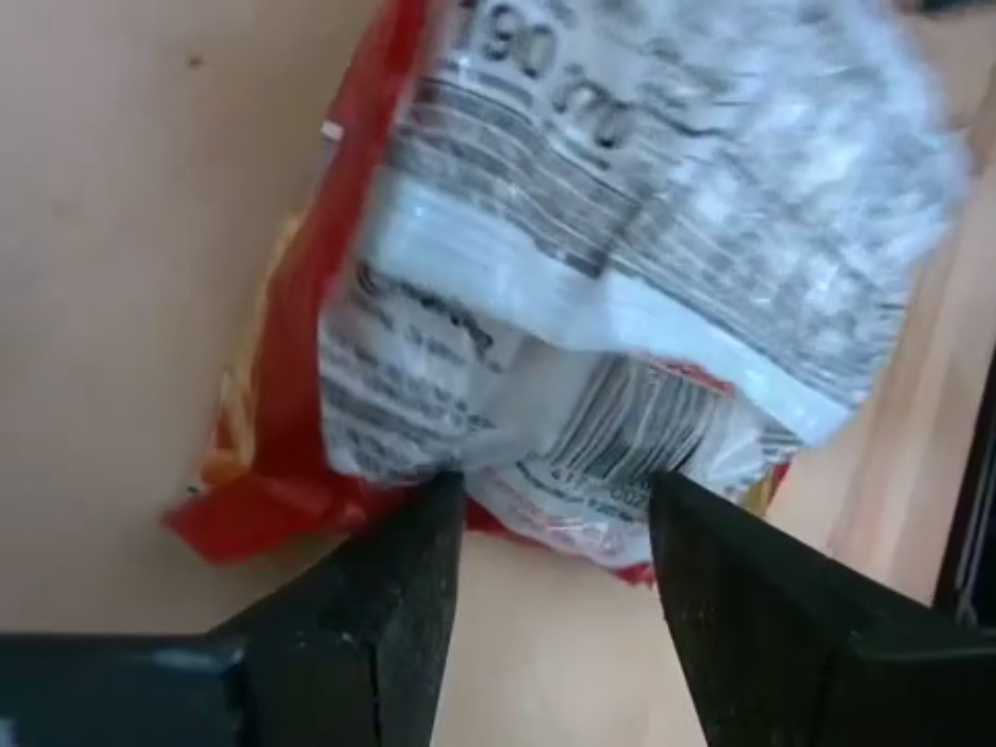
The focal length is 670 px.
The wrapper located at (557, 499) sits 6 millimetres from the gripper's fingertips.
